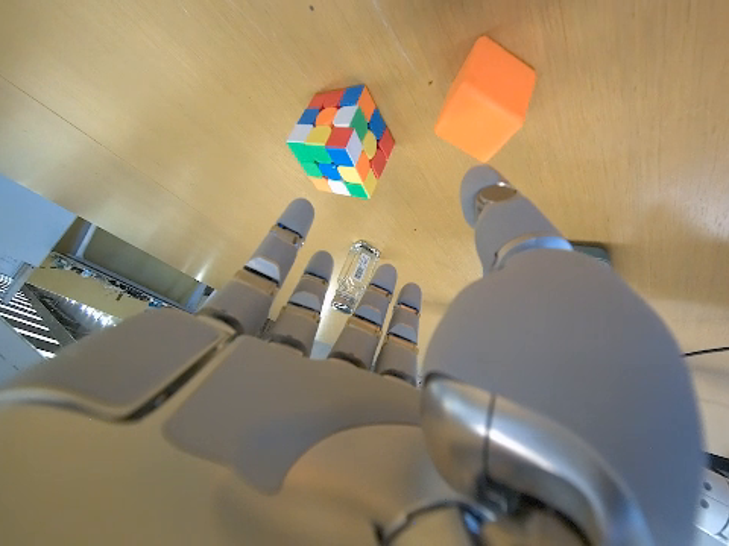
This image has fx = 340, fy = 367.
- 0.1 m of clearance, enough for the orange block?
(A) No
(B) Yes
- B
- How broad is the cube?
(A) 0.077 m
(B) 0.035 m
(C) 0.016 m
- A
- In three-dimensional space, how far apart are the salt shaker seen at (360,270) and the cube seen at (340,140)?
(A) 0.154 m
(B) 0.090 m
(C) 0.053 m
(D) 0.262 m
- D
